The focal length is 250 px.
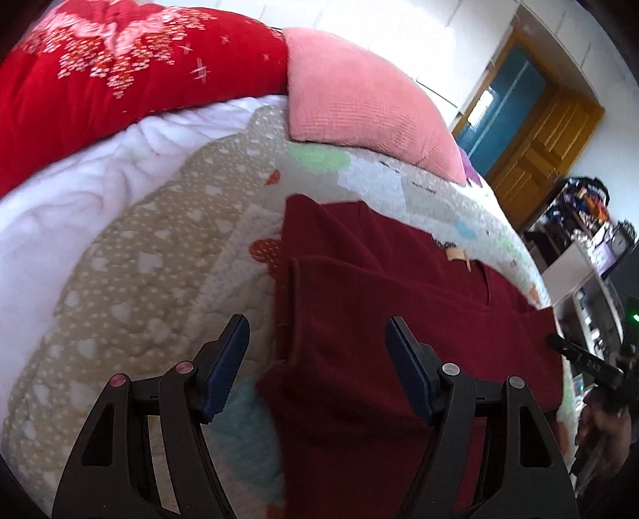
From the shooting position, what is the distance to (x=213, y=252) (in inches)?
6.57

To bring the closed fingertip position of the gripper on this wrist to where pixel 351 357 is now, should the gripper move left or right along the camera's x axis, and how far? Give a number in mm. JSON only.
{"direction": "right", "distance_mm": 21}

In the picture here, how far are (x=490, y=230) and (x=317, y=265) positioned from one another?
45.3 cm

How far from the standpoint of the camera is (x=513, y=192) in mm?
2053

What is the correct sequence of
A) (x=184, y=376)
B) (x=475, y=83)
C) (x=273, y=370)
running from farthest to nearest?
(x=475, y=83), (x=273, y=370), (x=184, y=376)

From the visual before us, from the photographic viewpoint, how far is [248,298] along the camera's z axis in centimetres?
15.6

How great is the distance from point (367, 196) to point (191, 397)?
0.285 meters

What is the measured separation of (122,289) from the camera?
0.116 meters

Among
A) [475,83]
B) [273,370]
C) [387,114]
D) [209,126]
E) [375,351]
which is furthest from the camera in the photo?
[475,83]

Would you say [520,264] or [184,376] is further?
[520,264]

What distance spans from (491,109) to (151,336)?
3516 mm

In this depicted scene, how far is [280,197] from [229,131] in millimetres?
160

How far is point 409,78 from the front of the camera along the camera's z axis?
383mm

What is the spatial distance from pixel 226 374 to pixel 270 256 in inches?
4.48

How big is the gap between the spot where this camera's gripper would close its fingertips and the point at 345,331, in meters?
0.025

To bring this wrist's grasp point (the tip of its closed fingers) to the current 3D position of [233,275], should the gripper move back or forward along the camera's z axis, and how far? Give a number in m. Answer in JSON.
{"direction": "forward", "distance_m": 0.032}

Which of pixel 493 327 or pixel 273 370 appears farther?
pixel 493 327

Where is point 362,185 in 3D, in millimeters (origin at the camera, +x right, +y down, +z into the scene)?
(59, -100, 306)

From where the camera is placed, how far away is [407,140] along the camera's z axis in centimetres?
37.7

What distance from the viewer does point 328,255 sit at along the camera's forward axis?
168mm

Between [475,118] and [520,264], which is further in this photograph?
[475,118]

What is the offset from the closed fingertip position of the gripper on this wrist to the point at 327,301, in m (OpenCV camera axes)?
(0.007, -0.011, 0.019)

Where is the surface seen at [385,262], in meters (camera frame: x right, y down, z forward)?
(0.058, 0.000, 0.201)

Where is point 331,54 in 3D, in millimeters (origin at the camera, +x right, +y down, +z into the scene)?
(27, -375, 327)

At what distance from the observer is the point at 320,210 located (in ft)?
0.628

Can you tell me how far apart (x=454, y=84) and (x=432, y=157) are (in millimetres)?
1741

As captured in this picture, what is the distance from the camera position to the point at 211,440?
3.67 inches
